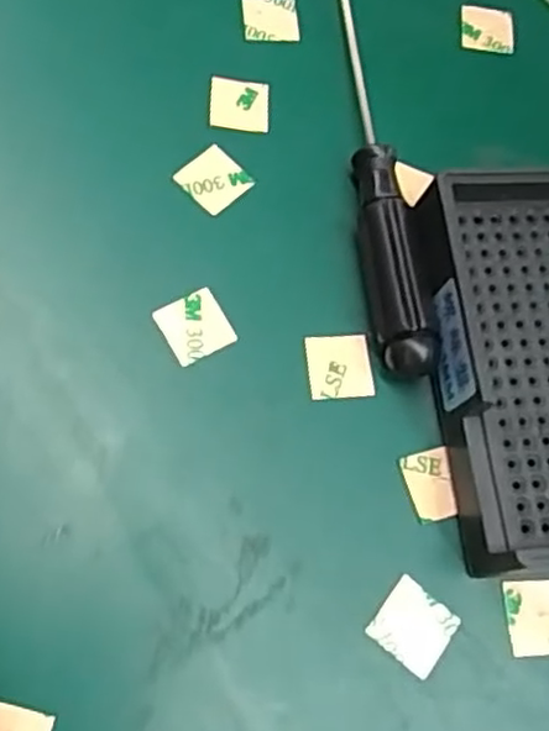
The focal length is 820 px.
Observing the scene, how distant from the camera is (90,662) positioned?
0.167 meters

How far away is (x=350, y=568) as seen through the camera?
0.183m

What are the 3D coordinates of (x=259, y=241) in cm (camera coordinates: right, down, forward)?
(-0.4, -3.2, 20.5)

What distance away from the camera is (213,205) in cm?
20.5

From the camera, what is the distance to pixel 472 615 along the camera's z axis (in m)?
0.184

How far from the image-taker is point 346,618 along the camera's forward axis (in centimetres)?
17.9

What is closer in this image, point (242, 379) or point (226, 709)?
point (226, 709)

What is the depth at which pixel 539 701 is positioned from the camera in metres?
0.181

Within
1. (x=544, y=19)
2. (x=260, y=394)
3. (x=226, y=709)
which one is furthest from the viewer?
(x=544, y=19)

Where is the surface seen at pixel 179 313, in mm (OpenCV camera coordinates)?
(-23, -13, 192)

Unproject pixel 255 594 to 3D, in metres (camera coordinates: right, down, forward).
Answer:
(-0.004, 0.049, 0.179)

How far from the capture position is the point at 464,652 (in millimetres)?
181

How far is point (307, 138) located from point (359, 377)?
0.066 metres

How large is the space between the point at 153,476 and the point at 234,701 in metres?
0.049

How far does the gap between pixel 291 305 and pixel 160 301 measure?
3.2 cm

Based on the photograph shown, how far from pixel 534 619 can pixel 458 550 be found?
0.070 ft

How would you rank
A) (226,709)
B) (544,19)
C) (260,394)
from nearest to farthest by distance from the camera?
(226,709)
(260,394)
(544,19)

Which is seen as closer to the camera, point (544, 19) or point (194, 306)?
point (194, 306)

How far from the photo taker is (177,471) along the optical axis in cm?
18.4

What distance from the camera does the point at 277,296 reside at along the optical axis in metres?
0.201

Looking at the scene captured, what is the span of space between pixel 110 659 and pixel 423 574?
6.9 cm

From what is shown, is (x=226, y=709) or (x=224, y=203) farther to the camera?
(x=224, y=203)

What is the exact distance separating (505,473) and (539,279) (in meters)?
0.049
